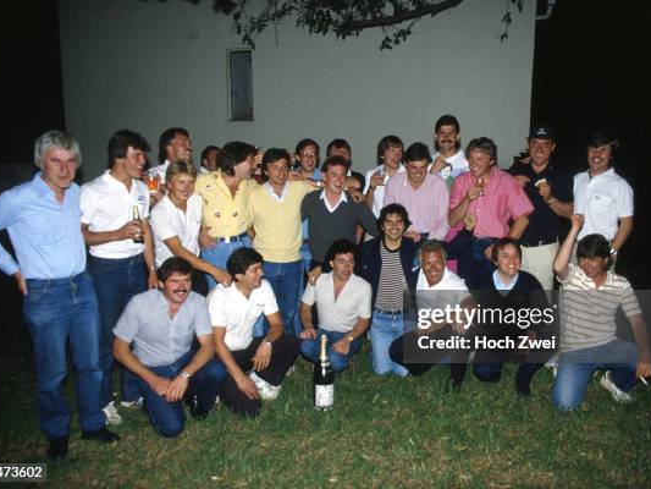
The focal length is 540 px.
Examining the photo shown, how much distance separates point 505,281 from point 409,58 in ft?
19.9

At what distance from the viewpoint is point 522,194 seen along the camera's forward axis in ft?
17.2

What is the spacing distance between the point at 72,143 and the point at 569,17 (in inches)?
656

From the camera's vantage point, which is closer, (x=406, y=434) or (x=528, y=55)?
(x=406, y=434)

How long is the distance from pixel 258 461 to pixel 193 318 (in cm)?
122

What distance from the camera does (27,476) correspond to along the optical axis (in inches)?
150

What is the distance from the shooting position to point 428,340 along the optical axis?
525cm

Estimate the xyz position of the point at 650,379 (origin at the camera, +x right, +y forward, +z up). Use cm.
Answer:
(308, 509, -128)

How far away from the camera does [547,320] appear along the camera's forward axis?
5128 mm

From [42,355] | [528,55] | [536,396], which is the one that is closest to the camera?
[42,355]

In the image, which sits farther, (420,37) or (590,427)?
(420,37)

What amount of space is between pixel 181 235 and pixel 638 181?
12.4 metres

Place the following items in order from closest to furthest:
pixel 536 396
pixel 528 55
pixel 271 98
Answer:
pixel 536 396 → pixel 528 55 → pixel 271 98

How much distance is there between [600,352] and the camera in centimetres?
471

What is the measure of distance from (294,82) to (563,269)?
7268mm

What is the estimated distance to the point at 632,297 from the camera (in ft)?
15.0

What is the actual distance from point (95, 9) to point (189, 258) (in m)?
10.1

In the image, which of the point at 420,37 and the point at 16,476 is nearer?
the point at 16,476

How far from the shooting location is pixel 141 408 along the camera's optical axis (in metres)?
4.75

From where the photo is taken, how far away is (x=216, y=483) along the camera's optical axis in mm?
3722

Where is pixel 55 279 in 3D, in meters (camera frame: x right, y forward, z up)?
(-1.83, 3.72, -0.24)

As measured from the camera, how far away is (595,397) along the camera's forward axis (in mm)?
4771

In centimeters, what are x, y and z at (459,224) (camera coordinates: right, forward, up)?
(136, 549, 20)
